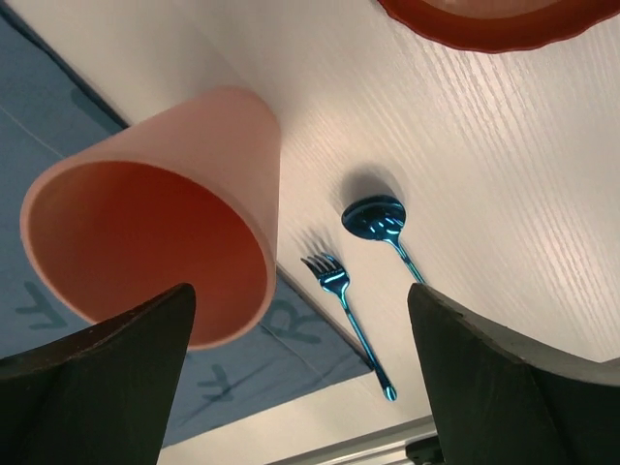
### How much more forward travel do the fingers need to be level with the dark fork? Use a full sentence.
The dark fork lies ahead of the gripper tips, along the gripper axis, by 8.6 centimeters.

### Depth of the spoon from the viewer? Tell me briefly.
The spoon sits 24.6 centimeters from the camera.

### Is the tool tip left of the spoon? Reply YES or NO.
YES

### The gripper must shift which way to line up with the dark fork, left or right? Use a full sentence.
Horizontally, the dark fork is offset from the gripper to the right.

